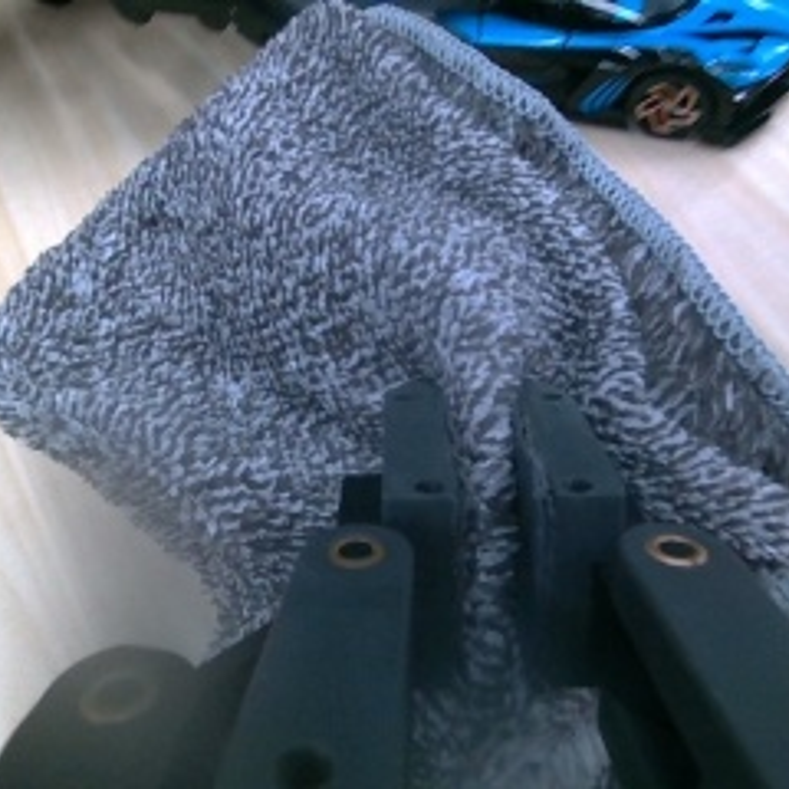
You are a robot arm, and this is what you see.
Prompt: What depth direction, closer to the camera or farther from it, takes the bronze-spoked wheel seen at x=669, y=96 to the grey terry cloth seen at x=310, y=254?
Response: closer

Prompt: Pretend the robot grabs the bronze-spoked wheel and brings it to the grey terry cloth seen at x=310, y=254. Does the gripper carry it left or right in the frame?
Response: left

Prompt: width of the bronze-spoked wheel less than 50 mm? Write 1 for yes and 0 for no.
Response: 1

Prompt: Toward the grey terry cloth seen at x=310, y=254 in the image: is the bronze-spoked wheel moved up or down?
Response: down

